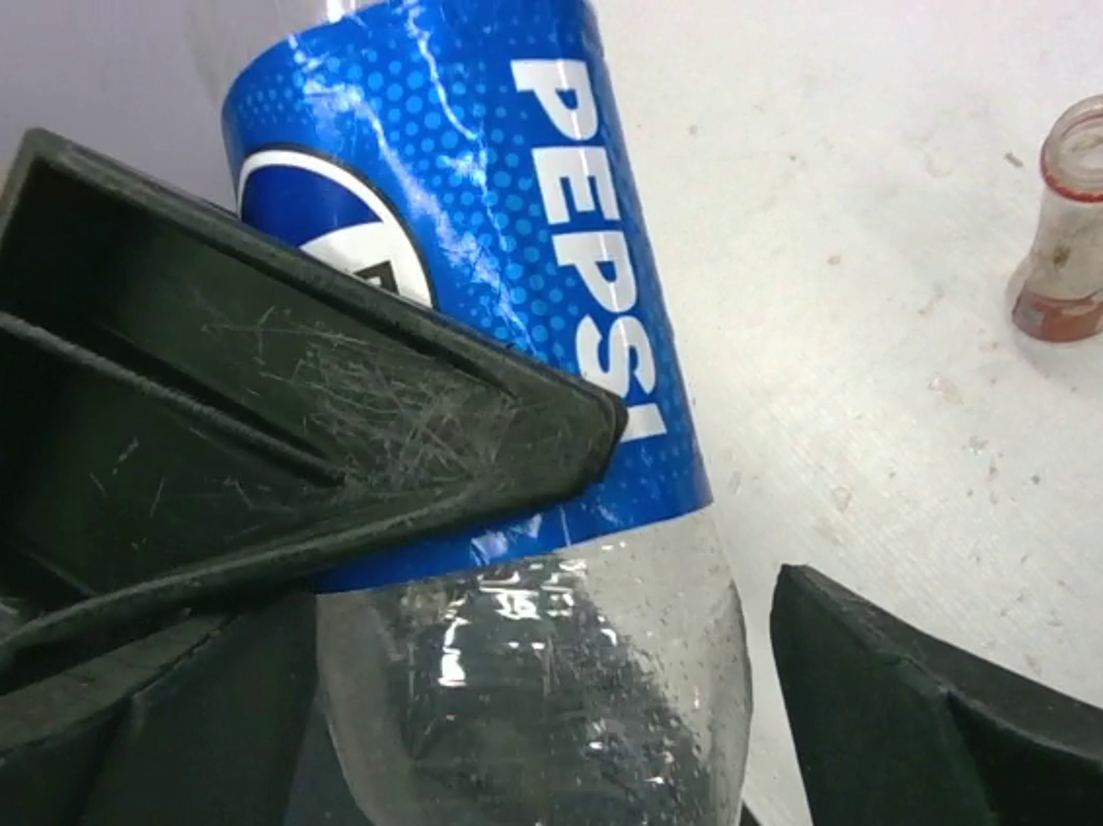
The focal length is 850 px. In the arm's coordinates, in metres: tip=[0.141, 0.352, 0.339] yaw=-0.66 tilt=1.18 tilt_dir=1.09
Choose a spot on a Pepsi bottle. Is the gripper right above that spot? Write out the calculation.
Pepsi bottle: pixel (532, 653)
Going straight down, the gripper lands at: (547, 570)
Offset right in the picture ≈ 0.012 m
Offset up in the picture ≈ -0.016 m
Picture right, in the arm's axes = (cos(yaw), sin(yaw)) = (cos(-0.66), sin(-0.66)) = (0.790, -0.613)
Picture up, in the arm's axes = (-sin(yaw), cos(yaw)) = (0.613, 0.790)
Move = offset right × picture right + offset up × picture up = 0.012 × (0.790, -0.613) + (-0.016) × (0.613, 0.790) = (0.000, -0.020) m
Goal = tip + move = (0.141, 0.352) + (0.000, -0.020) = (0.141, 0.332) m
Length of the move = √(0.000² + (-0.020)²) = 0.02000 m
Lined up (within 0.02 m)? 0.02000 ≥ 0.02, so no
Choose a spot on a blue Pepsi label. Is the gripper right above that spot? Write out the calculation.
Blue Pepsi label: pixel (429, 156)
Going straight down, the gripper lands at: (547, 570)
Offset right in the picture ≈ 0.005 m (measured parallel to the ground, though from here the point appears left of the landing spot)
Offset up in the picture ≈ 0.047 m
Picture right, in the arm's axes = (cos(yaw), sin(yaw)) = (cos(-0.66), sin(-0.66)) = (0.790, -0.613)
Picture up, in the arm's axes = (-sin(yaw), cos(yaw)) = (0.613, 0.790)
Move = offset right × picture right + offset up × picture up = 0.005 × (0.790, -0.613) + 0.047 × (0.613, 0.790) = (0.033, 0.034) m
Goal = tip + move = (0.141, 0.352) + (0.033, 0.034) = (0.174, 0.386) m
Length of the move = √(0.033² + 0.034²) = 0.047 m
Lined up (within 0.02 m)? 0.047 ≥ 0.02, so no
